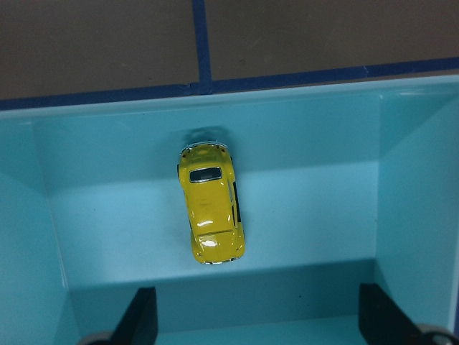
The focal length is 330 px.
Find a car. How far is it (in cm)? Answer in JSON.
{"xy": [204, 168], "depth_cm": 25.0}
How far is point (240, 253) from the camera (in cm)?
28.8
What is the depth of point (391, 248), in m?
0.290
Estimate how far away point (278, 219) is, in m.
0.303
